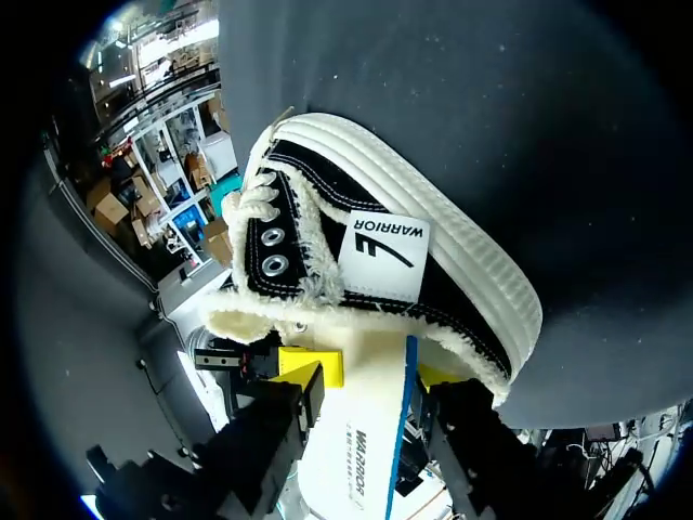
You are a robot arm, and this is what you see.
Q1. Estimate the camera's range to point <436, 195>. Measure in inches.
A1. Approx. 4.1 inches.

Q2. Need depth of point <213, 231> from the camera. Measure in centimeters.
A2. Approx. 161.4 centimeters.

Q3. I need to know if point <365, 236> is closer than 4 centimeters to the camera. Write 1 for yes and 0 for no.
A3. 0

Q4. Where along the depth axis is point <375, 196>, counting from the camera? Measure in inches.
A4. Approx. 3.9 inches.

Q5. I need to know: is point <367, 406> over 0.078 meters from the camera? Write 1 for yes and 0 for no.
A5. 1

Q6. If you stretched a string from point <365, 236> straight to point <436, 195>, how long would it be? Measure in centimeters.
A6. Approx. 4.5 centimeters.

